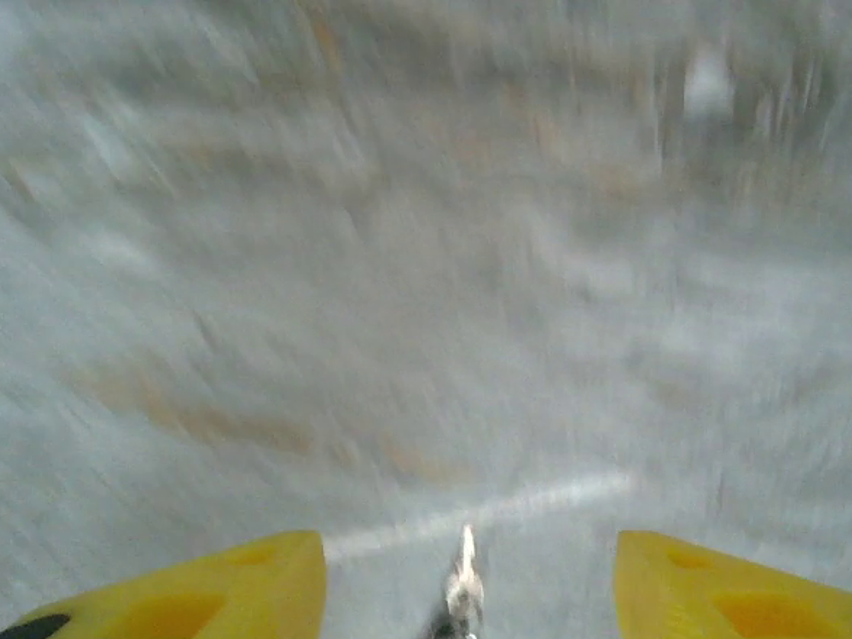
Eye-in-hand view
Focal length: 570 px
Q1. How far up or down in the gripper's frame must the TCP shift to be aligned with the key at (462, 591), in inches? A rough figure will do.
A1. 4 inches down.

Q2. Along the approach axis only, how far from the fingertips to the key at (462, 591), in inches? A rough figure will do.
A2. Approximately 3 inches.

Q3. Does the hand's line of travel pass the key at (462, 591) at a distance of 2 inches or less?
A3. No.

